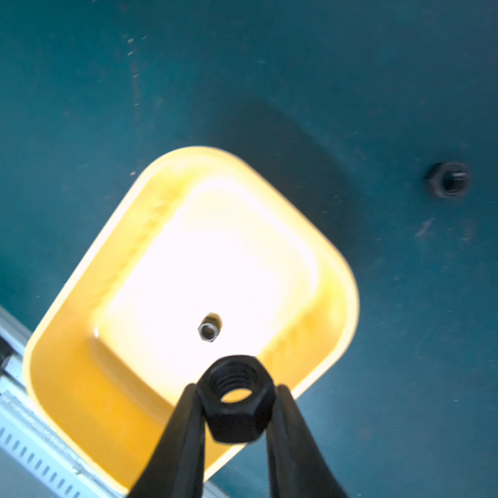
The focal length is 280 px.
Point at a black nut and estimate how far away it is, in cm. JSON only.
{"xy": [239, 421], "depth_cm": 7.9}
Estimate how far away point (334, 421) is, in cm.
24.9
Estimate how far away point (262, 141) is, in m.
0.224
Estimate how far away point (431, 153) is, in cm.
20.5
